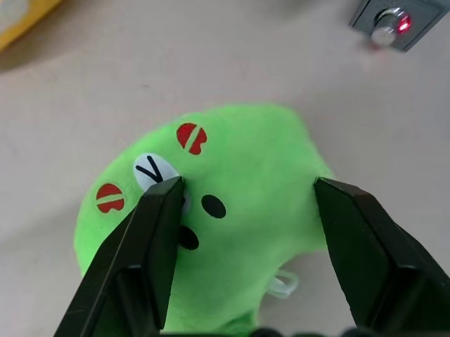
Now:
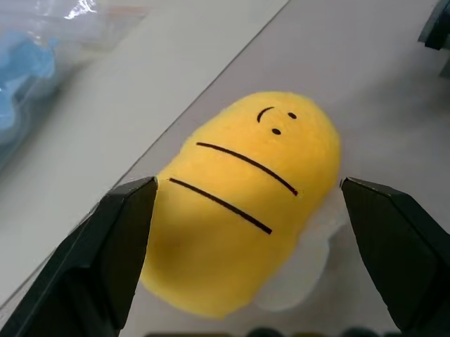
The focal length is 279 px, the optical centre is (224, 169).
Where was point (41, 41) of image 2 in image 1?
out of view
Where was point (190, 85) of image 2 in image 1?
out of view
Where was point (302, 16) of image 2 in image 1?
out of view
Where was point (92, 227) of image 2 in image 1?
on the gripper
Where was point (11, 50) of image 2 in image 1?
out of view
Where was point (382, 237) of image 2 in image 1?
on the gripper
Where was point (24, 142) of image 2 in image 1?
out of view
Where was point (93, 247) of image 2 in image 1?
on the gripper
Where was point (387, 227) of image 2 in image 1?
on the gripper
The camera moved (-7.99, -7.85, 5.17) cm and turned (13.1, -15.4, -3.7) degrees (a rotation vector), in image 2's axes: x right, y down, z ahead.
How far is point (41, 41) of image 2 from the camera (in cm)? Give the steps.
In image 1: out of view, so can't triangulate
Depth ≈ 20.3 cm
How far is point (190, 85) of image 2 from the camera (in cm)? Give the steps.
In image 1: out of view, so can't triangulate
Depth ≈ 19.3 cm
